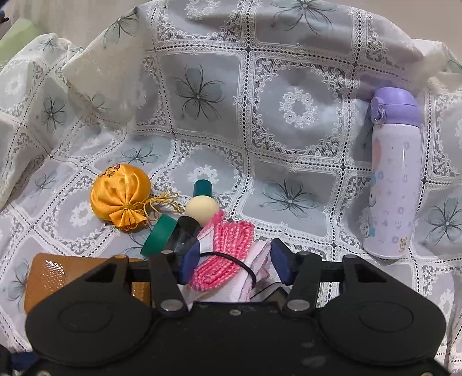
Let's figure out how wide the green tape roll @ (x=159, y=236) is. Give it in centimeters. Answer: 1.7 cm
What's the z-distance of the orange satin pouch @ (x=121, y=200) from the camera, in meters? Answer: 0.214 m
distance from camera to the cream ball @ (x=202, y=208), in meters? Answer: 0.221 m
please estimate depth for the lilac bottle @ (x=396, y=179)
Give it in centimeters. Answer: 18.0 cm
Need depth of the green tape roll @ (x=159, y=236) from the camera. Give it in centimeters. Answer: 18.0 cm
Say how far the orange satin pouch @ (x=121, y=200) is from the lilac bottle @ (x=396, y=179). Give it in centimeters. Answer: 29.4 cm
